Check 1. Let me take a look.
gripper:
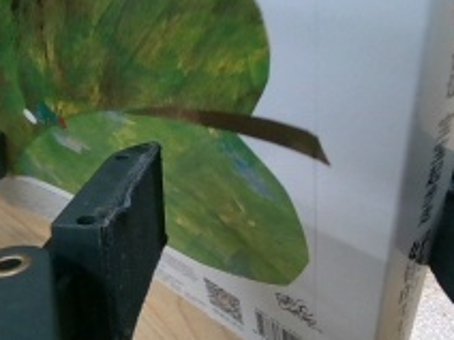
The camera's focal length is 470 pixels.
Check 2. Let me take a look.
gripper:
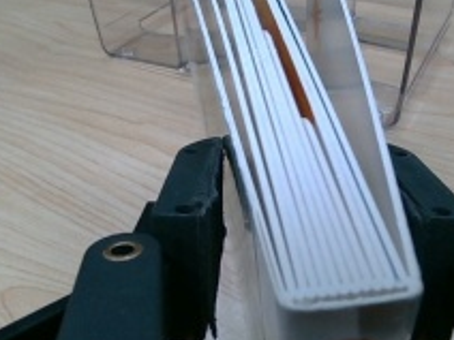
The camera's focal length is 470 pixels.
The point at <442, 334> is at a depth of 7.9 centimeters.
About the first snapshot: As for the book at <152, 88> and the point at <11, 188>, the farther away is the point at <11, 188>.
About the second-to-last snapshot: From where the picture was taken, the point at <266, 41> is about 6.5 centimeters away.
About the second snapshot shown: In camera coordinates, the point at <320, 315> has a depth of 6.5 centimeters.
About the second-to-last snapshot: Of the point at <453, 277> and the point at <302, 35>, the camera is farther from the point at <453, 277>.
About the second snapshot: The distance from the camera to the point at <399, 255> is 6.9 centimeters.
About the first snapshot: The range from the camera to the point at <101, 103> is 11.1 centimeters.
